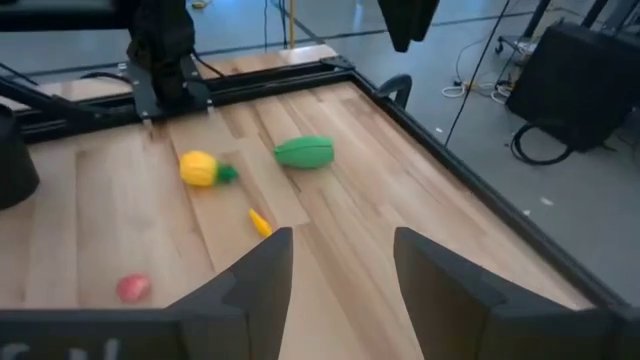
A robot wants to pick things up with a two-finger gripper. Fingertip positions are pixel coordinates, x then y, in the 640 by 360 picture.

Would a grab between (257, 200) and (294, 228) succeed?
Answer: No

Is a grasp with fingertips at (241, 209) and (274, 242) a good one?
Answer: Yes

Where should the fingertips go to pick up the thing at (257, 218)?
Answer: [[247, 230], [269, 218]]

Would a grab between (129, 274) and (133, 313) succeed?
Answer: Yes

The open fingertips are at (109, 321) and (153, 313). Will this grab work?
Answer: No

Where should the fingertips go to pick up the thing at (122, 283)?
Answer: [[131, 272], [144, 310]]

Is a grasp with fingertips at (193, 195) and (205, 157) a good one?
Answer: Yes

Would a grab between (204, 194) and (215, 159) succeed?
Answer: Yes

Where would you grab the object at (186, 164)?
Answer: [[178, 181], [242, 176]]

